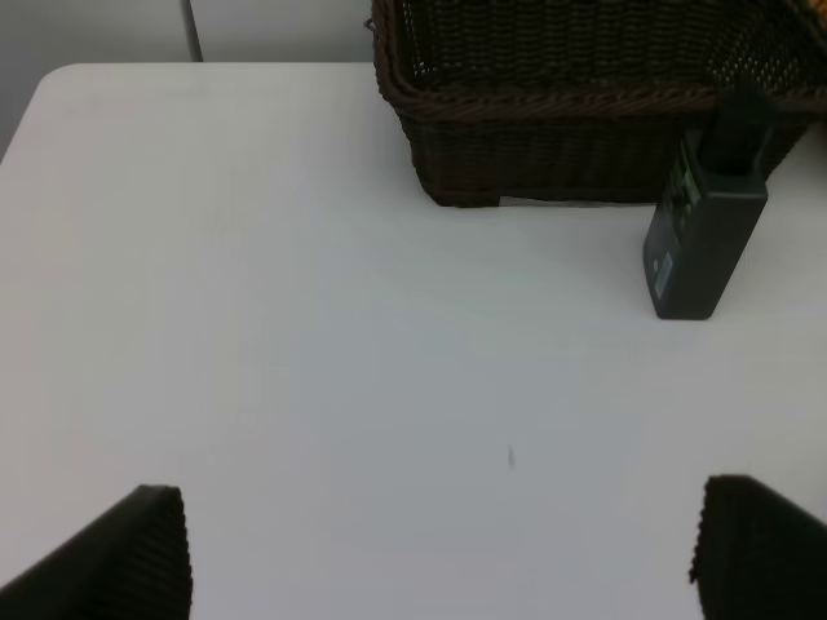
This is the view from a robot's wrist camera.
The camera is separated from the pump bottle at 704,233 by 42.0 cm.
